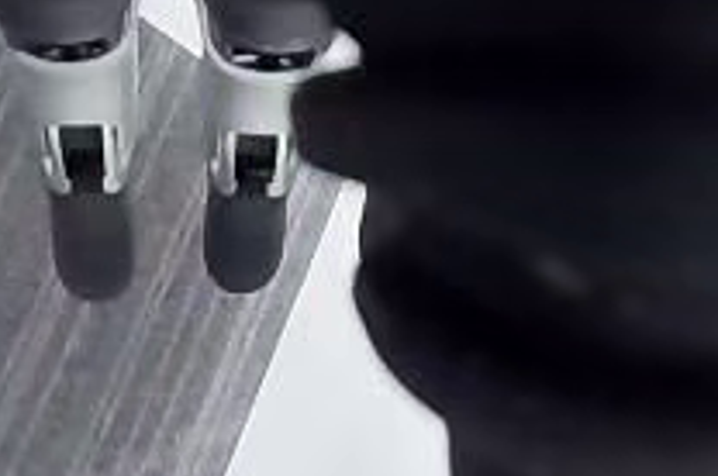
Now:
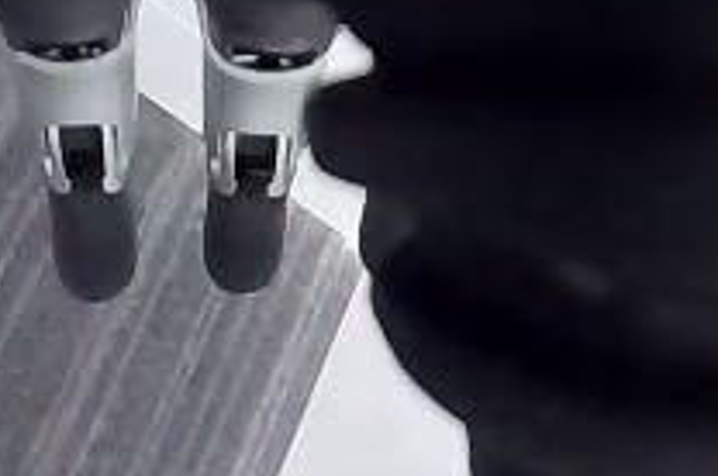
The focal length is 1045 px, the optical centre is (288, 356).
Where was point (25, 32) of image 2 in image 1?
on the gripper
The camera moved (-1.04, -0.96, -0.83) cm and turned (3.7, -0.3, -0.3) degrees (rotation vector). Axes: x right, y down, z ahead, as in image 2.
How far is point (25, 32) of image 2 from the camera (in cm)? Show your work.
Same point in image 1: it moves with the camera, so can't triangulate
Depth by eye: about 15.1 cm
